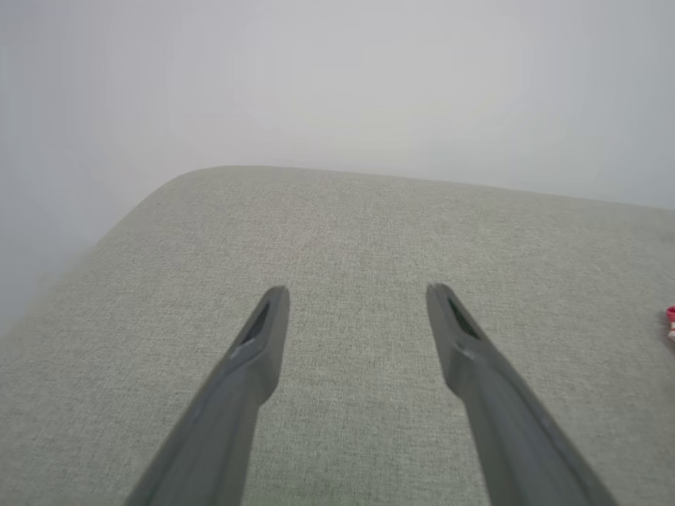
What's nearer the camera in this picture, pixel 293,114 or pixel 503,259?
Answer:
Looks like pixel 503,259.
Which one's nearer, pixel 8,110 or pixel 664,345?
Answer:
Pixel 664,345, it seems.
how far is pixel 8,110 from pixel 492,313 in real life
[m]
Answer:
0.702 metres or so.
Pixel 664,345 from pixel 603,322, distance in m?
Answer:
Approximately 0.039 metres.
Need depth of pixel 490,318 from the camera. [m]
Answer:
Pixel 490,318 sits about 0.230 metres away.
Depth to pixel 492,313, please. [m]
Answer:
I'd say 0.234 metres.
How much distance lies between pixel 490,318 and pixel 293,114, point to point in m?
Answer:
0.406 metres or so.
